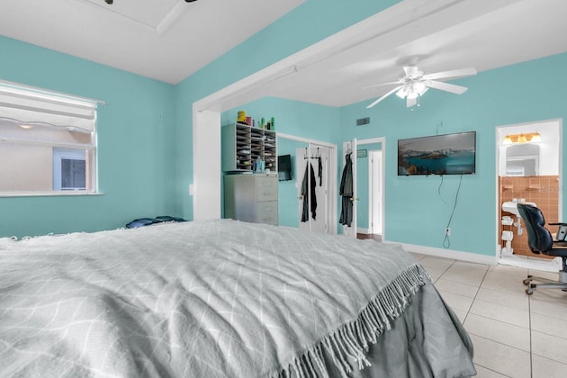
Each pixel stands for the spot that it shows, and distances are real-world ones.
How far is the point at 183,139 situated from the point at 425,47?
124 inches

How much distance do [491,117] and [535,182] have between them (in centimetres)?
162

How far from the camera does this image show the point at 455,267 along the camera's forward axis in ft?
11.4

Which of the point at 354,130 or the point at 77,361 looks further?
the point at 354,130

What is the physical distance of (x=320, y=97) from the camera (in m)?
4.56

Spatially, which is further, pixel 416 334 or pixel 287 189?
pixel 287 189

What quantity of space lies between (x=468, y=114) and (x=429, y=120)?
51cm

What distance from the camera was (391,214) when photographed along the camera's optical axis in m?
4.58

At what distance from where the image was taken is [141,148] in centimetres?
324

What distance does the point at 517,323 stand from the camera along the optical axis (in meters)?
2.04

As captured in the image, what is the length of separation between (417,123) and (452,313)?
12.5ft

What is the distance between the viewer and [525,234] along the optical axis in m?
4.22

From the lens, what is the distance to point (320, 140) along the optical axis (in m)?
4.93

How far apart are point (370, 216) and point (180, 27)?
5.27 metres

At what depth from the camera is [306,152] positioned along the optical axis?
5.13 metres

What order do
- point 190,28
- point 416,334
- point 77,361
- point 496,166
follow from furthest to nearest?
point 496,166
point 190,28
point 416,334
point 77,361

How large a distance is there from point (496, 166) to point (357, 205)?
2.85m

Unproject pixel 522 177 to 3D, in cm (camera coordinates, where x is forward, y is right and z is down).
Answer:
(433, 408, -19)

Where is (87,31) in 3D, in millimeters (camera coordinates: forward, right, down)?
(2342, -1829, -1468)

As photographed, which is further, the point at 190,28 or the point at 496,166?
the point at 496,166

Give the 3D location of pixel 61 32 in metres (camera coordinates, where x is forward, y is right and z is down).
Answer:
(2.35, -2.08, -1.47)

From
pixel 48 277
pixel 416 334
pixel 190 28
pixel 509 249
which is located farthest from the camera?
pixel 509 249

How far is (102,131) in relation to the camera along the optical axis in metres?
2.95
